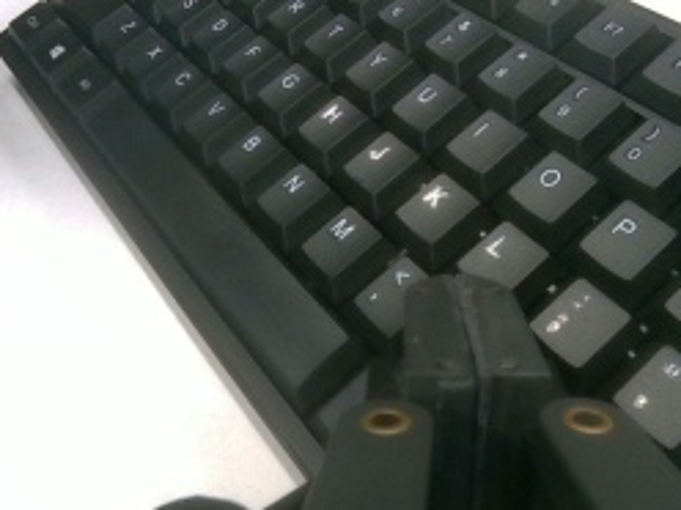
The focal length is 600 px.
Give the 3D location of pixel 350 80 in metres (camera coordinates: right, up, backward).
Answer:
(0.003, 0.043, -0.151)

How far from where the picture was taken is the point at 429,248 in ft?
0.39

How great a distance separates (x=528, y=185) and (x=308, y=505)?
86 mm

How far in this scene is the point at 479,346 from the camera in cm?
7.6

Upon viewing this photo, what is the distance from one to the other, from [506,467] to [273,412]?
2.26 inches

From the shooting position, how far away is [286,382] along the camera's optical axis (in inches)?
4.59

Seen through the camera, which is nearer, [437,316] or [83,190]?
[437,316]

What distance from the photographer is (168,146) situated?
163mm

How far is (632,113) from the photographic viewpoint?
0.12m

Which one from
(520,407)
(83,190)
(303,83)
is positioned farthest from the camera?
(83,190)

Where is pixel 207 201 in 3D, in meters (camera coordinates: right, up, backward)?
(-0.031, 0.013, -0.148)

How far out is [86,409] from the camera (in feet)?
0.49

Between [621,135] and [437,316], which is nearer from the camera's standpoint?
[437,316]

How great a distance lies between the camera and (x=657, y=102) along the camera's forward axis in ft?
0.40

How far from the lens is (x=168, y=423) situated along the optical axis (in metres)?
0.14

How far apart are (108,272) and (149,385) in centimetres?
3.9

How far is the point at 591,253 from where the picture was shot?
0.353ft

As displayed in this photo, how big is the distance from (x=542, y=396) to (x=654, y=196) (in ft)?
0.20

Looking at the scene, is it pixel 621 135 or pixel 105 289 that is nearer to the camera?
pixel 621 135

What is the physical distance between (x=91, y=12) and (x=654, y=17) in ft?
0.56

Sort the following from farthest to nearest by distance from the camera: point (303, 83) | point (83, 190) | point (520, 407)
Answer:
point (83, 190)
point (303, 83)
point (520, 407)

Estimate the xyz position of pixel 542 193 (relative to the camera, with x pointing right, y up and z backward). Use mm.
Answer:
(41, 12, -117)

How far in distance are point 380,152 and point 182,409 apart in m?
0.07
